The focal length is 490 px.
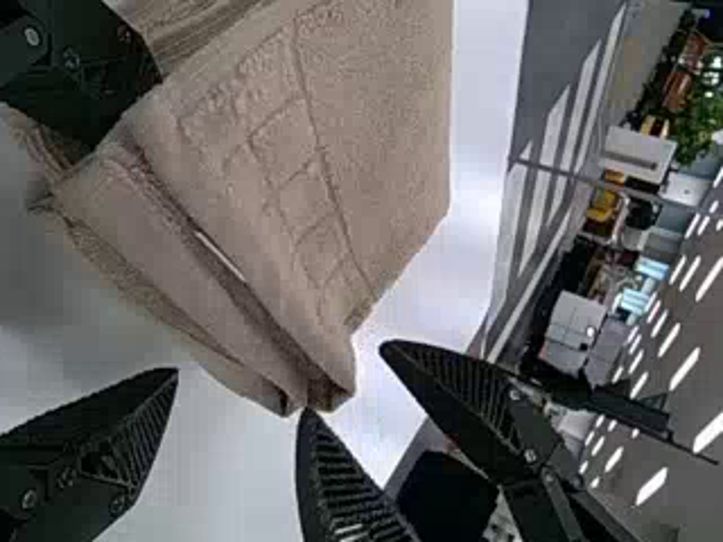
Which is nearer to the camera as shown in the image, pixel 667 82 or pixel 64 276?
pixel 64 276

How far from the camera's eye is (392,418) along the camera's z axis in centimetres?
59.4

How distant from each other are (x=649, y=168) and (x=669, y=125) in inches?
117.82

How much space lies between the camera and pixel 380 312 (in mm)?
437

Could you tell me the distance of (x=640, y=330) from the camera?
8.86 metres

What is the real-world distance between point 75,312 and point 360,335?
26.2cm

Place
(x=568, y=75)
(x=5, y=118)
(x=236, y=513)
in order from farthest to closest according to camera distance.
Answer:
(x=568, y=75) > (x=236, y=513) > (x=5, y=118)

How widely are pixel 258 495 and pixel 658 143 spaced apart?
760.8 cm

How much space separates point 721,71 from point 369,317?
1161.4cm

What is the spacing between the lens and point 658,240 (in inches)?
362.50

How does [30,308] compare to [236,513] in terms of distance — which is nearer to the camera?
[30,308]

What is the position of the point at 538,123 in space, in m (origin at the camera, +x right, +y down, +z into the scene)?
(1.396, -1.166, 3.834)

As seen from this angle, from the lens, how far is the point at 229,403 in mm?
290

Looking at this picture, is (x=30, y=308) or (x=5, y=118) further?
(x=30, y=308)

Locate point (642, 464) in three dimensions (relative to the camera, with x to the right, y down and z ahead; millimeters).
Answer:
(3850, 2649, 6647)

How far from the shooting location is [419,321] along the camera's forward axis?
0.55 m

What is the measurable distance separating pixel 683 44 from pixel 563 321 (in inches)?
242.20

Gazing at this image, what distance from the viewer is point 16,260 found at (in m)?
0.16

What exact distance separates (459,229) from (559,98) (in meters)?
4.11

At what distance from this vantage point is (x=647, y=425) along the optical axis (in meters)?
4.19

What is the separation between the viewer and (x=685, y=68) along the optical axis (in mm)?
9180

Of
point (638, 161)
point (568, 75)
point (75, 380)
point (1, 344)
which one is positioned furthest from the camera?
point (638, 161)

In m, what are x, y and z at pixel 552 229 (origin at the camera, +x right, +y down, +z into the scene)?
(2.451, -0.536, 6.272)
